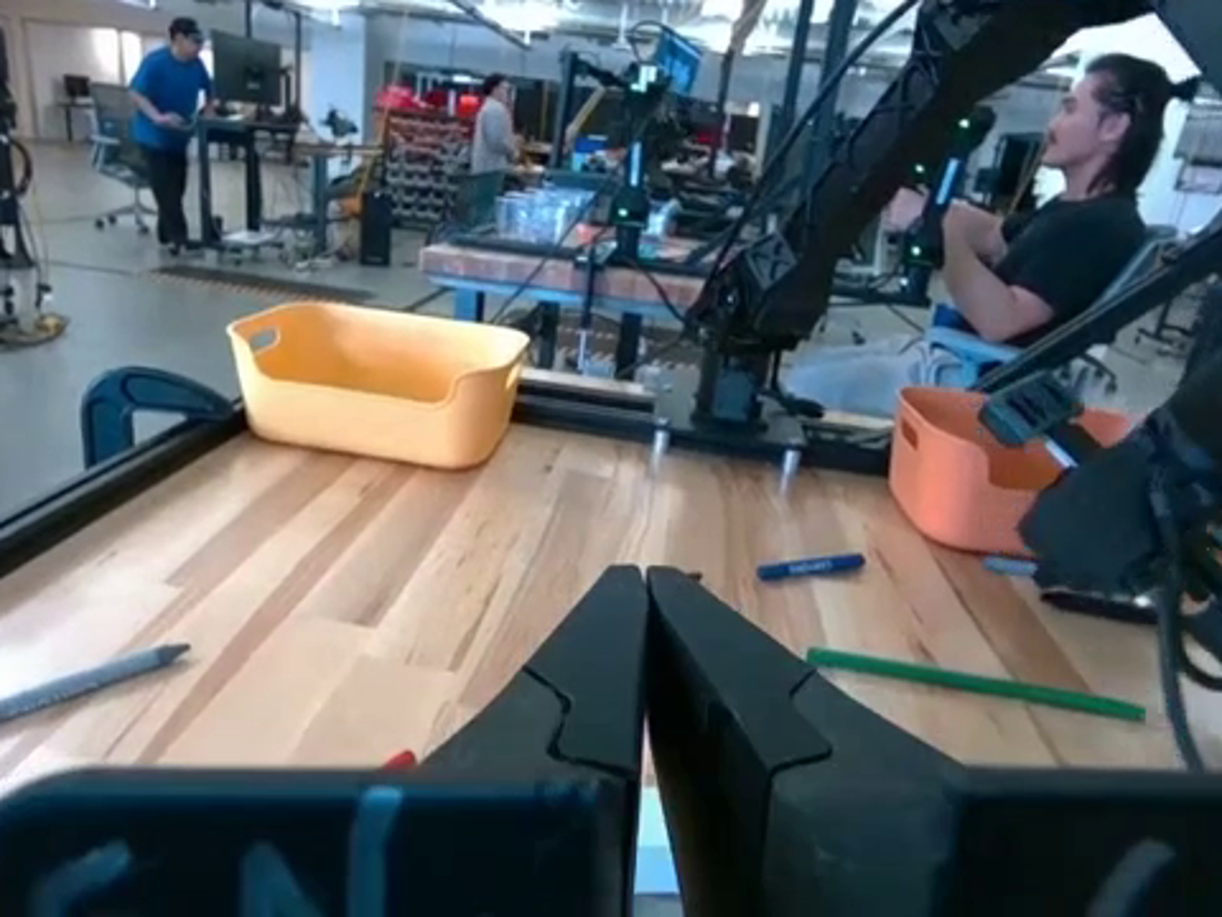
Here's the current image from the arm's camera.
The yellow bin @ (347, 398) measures nineteen centimetres across.
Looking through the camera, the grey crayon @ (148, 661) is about thirty-five centimetres away.
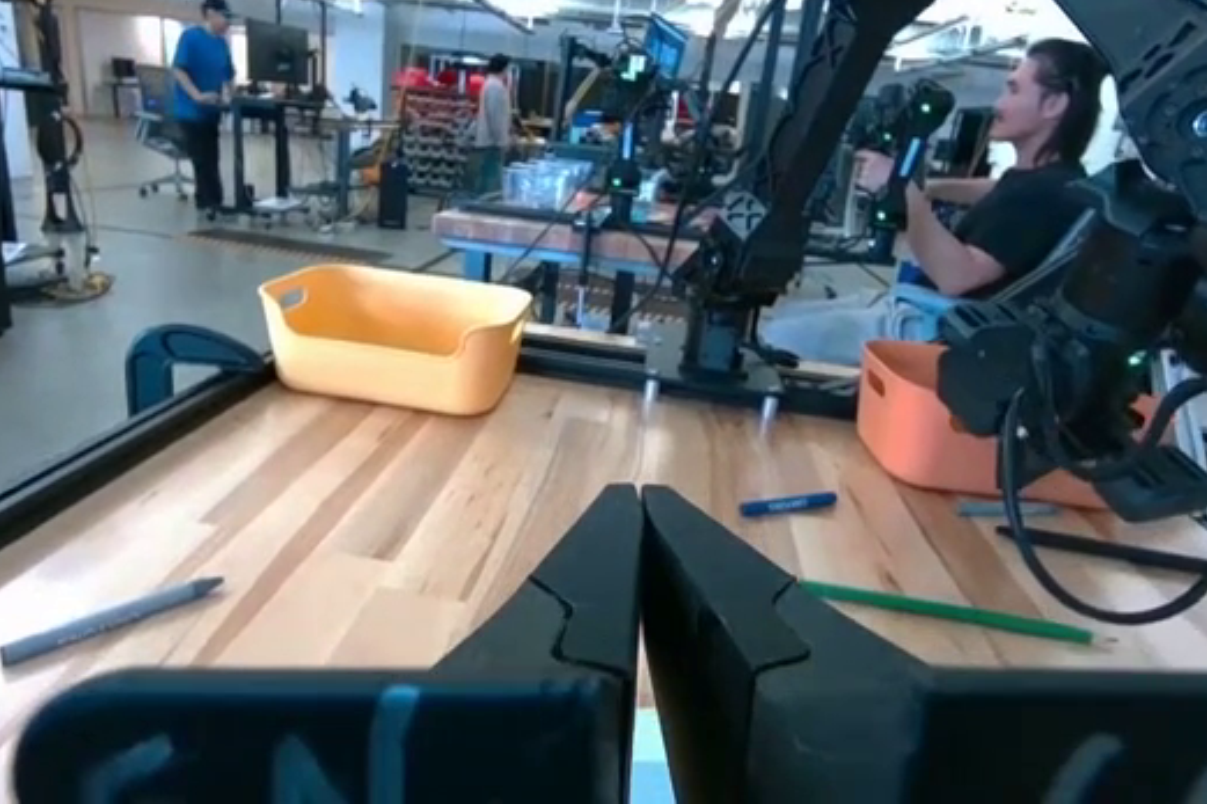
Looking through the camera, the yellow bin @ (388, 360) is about fifty-seven centimetres away.
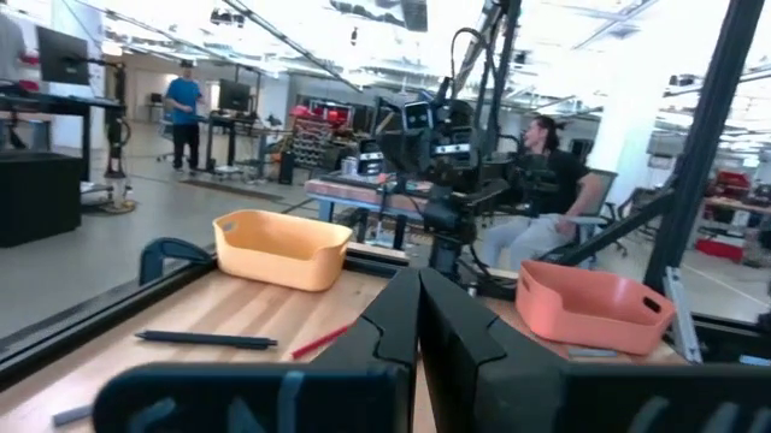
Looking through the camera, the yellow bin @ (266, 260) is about fifty-eight centimetres away.
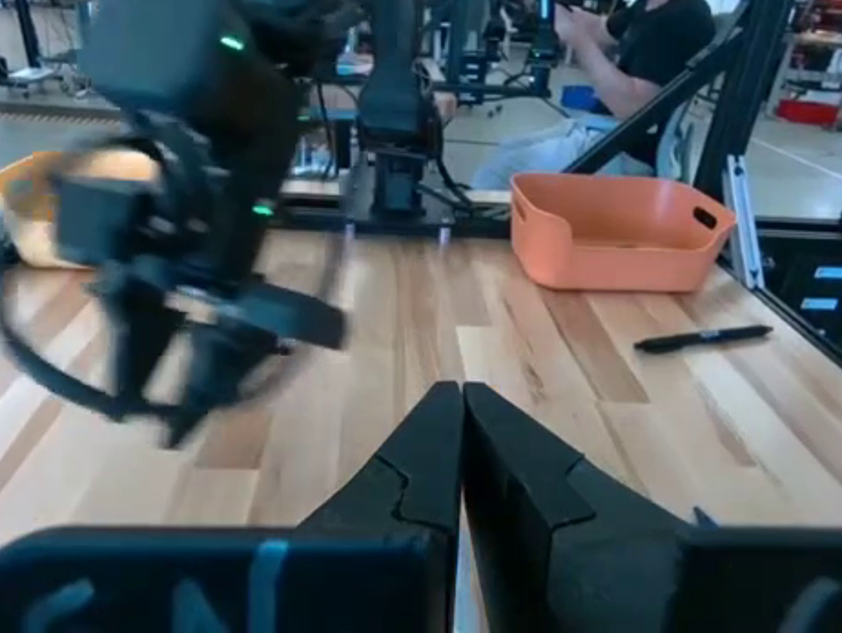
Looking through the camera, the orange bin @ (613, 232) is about sixty-six centimetres away.
